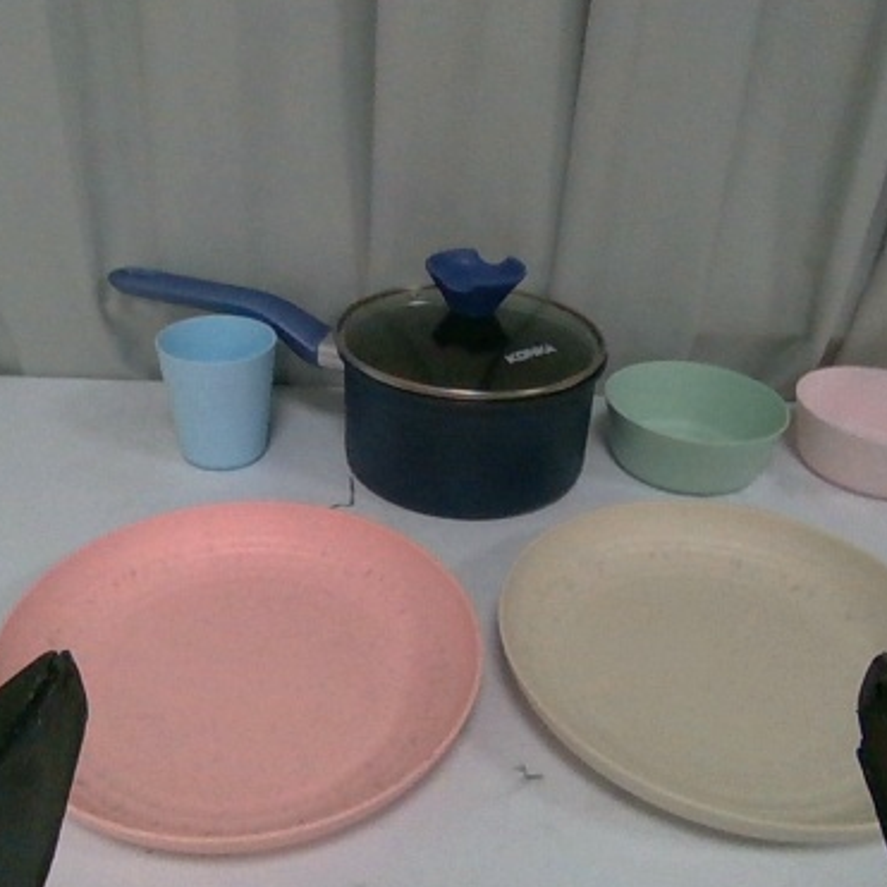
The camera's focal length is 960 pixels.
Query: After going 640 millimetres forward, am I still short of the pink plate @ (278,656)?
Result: no
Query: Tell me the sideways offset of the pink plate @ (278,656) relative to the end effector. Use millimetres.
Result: left by 51 millimetres
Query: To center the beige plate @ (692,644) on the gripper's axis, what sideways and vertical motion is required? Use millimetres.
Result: right by 157 millimetres and down by 251 millimetres
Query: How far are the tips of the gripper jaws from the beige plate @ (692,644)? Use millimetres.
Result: 416 millimetres
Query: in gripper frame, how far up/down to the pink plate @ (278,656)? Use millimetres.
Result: down by 248 millimetres
